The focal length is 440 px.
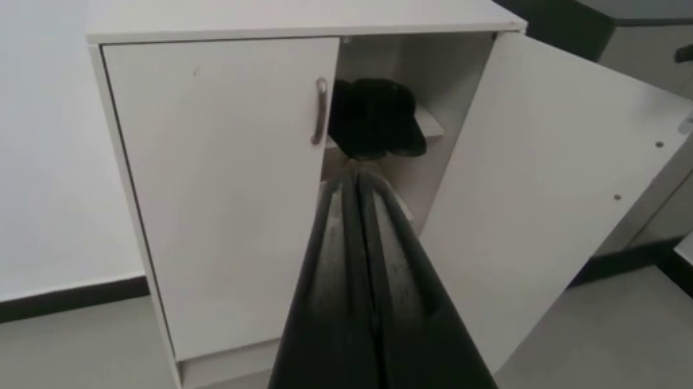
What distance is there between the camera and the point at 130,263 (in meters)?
1.02

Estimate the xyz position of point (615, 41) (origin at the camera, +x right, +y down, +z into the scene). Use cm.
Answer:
(40.8, -23.4, 70.0)

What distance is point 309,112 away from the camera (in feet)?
1.86

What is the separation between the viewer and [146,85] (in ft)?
1.49

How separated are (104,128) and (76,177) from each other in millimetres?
131

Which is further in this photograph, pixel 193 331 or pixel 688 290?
pixel 688 290

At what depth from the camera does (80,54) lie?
680mm

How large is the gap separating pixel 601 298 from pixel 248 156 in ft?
4.11

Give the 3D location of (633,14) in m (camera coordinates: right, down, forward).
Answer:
(0.438, -0.277, 0.708)

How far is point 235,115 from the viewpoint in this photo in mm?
524

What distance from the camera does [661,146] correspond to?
0.56m

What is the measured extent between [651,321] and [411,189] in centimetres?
96.0

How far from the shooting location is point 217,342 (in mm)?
848

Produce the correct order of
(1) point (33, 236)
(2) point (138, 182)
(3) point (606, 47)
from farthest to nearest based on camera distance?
(1) point (33, 236), (3) point (606, 47), (2) point (138, 182)

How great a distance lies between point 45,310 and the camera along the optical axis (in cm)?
101.2

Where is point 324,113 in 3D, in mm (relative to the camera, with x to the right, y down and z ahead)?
(-30, -103, 566)

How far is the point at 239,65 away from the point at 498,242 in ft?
1.75

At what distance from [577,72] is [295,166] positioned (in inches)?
15.09

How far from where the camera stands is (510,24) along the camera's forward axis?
59.9 cm

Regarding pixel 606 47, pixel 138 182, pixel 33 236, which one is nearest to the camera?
pixel 138 182

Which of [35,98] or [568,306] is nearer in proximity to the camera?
[35,98]

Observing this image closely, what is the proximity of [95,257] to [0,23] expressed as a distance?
53.9 cm

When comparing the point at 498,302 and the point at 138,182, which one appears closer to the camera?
the point at 138,182
